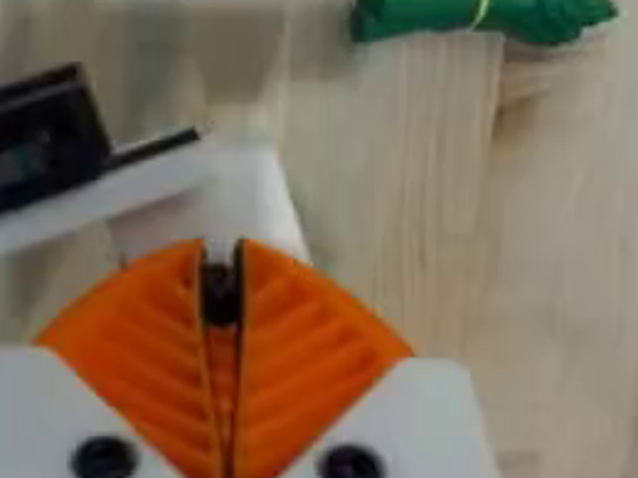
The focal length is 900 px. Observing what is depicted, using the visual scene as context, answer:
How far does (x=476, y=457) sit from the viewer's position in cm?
14.5

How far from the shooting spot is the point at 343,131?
1.259 ft

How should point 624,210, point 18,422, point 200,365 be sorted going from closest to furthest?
point 18,422, point 200,365, point 624,210

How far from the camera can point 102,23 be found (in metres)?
0.351

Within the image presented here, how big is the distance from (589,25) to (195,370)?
269 millimetres

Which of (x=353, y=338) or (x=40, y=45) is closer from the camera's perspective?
(x=353, y=338)

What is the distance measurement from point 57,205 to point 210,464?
6.4 cm

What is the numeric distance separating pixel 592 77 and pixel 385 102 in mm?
91

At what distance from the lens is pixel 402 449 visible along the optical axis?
0.478 feet

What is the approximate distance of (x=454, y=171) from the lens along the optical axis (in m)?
0.399

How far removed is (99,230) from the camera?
0.370m

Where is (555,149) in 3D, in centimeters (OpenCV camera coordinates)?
(10.1, -3.9, 40.8)

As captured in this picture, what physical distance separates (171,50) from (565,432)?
25.5cm

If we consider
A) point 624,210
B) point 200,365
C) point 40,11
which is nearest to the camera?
point 200,365

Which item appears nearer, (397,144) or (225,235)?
(225,235)

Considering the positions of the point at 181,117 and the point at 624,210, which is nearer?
the point at 181,117

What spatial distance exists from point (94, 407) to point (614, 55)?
12.71 inches

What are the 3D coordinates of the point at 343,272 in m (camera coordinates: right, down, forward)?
(0.010, 0.015, 0.398)

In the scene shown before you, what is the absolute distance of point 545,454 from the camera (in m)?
0.442

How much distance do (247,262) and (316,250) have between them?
0.211 metres

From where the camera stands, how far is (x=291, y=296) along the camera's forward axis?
179mm

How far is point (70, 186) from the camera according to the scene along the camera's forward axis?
17.5cm

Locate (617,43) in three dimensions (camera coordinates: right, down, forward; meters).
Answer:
(0.125, -0.084, 0.403)
